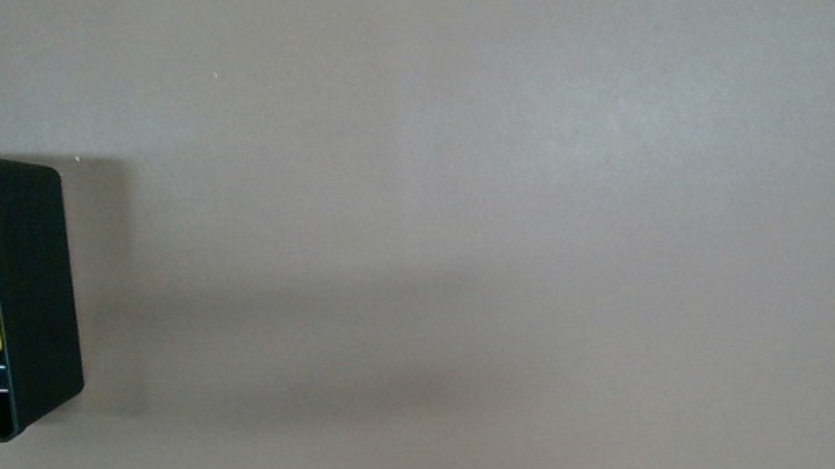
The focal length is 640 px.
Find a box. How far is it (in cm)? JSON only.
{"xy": [25, 295], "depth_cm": 53.9}
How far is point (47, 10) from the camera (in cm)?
57.6
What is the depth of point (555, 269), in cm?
60.9
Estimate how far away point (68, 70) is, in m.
0.586
